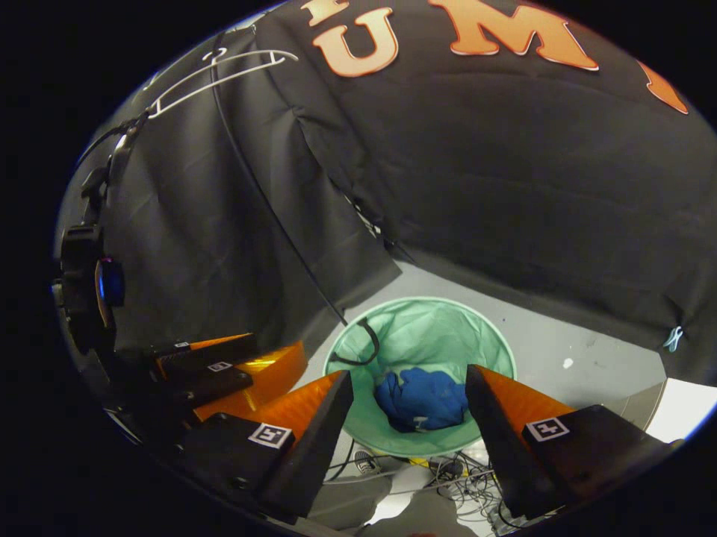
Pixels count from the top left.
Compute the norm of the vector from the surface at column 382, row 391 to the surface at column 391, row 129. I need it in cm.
83.1 centimetres
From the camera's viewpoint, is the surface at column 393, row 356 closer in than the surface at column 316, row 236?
yes
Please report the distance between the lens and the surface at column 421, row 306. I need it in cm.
45.2 centimetres
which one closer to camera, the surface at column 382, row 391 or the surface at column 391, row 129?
the surface at column 382, row 391
